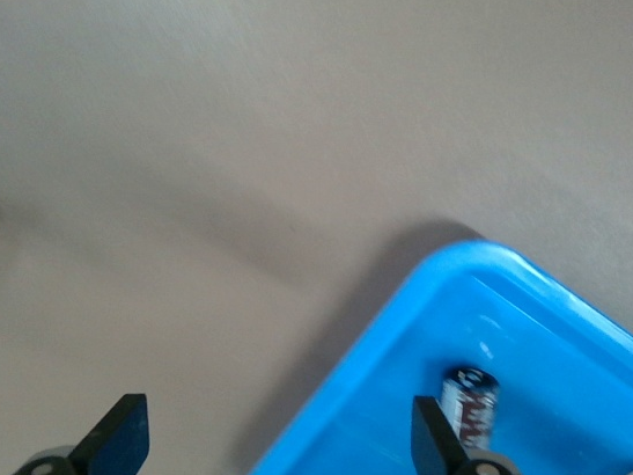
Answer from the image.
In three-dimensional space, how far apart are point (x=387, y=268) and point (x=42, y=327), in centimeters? 22.3
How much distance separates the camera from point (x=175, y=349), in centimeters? 27.9
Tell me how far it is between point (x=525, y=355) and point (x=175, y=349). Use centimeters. 21.2
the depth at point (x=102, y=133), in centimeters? 25.5
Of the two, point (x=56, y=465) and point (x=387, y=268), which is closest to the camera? point (x=56, y=465)
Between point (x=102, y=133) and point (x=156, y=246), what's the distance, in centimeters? 7.1
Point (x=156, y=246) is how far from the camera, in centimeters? 26.6
